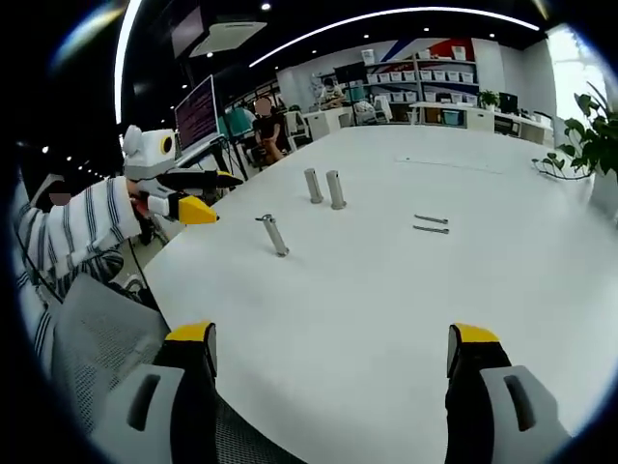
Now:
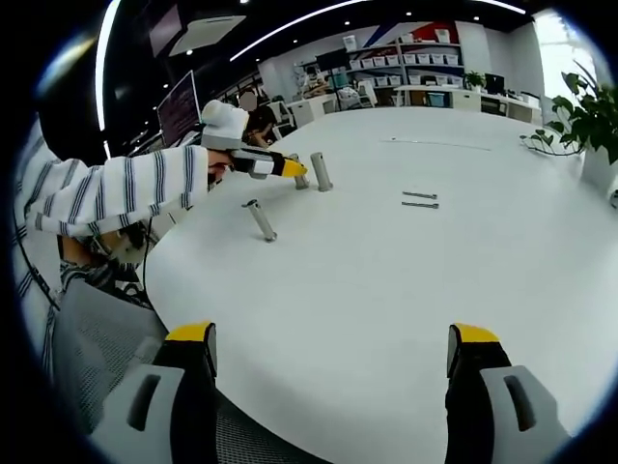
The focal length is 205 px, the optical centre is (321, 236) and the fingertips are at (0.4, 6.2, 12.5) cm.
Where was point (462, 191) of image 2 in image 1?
[471, 215]
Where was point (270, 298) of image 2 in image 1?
[278, 312]
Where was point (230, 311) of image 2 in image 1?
[234, 321]
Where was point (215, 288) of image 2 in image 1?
[222, 298]
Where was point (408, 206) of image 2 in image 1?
[419, 230]
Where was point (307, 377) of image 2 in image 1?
[307, 388]
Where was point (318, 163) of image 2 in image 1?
[333, 182]
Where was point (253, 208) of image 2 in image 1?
[267, 222]
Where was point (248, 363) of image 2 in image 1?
[249, 371]
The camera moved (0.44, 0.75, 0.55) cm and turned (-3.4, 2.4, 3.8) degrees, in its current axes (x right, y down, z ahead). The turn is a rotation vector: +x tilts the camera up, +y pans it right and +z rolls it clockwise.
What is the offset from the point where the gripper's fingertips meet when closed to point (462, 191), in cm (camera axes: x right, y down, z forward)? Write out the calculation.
Match in image 1: (471, 215)
Lens distortion: too large to triangulate
Depth ≈ 24.7 cm
Right of the camera ≈ 20.8 cm
Down from the camera ≈ -6.6 cm
From the fingertips = (right, down, depth) − fingertips = (20.8, -6.6, 24.7) − (0.4, 6.2, 12.5) = (20.4, -12.8, 12.2) cm
If I closed now, would that point be between the fingertips? no
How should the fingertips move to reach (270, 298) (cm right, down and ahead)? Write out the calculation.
Match in image 1: (278, 312)
Lens distortion: small
With the camera's turn undone = (278, 312) rotated by (3.4, -2.4, -3.8) degrees = (275, 302)
Parallax in x = 275 − 270 = 5 px, too small to triangulate
Depth ≈ 20.5 cm
Right of the camera ≈ -5.3 cm
Down from the camera ≈ 6.5 cm
From the fingertips = (right, down, depth) − fingertips = (-5.3, 6.5, 20.5) − (0.4, 6.2, 12.5) = (-5.7, 0.3, 8.0) cm
If I closed now, would that point be between the fingertips? no
